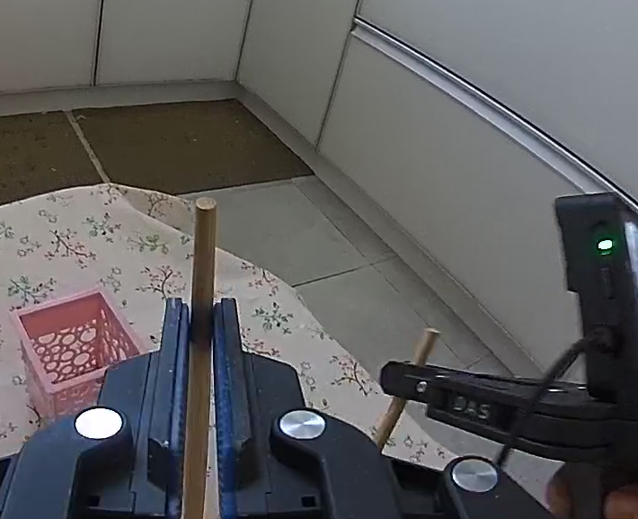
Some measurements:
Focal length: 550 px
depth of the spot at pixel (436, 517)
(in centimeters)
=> 7.3 cm
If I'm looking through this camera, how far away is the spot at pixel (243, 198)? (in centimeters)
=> 119.6 cm
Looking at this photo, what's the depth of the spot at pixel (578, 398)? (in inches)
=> 7.4 in
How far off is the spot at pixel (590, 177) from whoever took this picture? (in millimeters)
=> 765 mm
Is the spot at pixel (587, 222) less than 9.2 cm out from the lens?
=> nope
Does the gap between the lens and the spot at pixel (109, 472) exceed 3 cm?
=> yep
